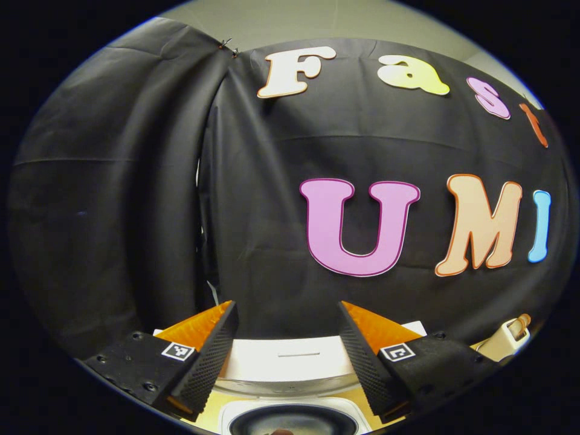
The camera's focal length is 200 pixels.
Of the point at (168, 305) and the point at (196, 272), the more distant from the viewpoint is the point at (196, 272).
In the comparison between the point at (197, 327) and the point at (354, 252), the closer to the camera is the point at (197, 327).
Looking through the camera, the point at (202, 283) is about 49.2 centimeters away.
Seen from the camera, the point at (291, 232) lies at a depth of 49.5 centimeters.
